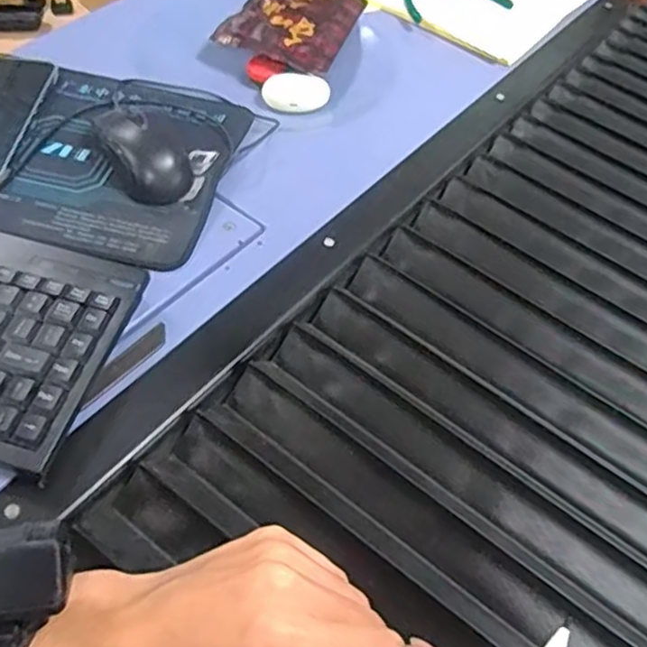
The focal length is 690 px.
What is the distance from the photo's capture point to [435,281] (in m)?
0.524

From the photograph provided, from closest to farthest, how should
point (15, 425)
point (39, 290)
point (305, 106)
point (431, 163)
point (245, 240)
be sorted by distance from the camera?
point (15, 425) < point (39, 290) < point (245, 240) < point (431, 163) < point (305, 106)

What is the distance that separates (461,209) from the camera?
565 mm

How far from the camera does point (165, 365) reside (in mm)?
434

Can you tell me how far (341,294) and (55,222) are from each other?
215 millimetres

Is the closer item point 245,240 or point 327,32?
point 245,240

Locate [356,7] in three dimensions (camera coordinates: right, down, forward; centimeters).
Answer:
(3.6, -34.0, 73.2)

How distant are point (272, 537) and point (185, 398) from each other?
0.471 feet

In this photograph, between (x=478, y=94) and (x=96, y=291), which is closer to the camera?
(x=96, y=291)

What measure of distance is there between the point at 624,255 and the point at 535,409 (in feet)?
0.563

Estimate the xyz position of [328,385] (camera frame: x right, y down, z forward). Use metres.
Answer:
(0.003, 0.041, 0.454)

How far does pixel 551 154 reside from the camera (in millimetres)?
627

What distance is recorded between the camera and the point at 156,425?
40.7 cm

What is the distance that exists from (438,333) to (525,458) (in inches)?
4.21

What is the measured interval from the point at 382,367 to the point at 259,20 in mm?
407

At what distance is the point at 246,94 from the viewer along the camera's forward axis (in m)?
0.680

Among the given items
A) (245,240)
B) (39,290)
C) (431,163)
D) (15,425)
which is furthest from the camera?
(431,163)

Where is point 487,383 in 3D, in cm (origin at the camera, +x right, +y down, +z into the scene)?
(11.3, 4.1, 47.8)

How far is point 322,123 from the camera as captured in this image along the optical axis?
0.637 m

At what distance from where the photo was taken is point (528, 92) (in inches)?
26.58

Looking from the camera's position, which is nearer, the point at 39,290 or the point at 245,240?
the point at 39,290

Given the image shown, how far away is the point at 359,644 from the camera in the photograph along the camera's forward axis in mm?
260

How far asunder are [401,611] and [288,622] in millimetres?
132
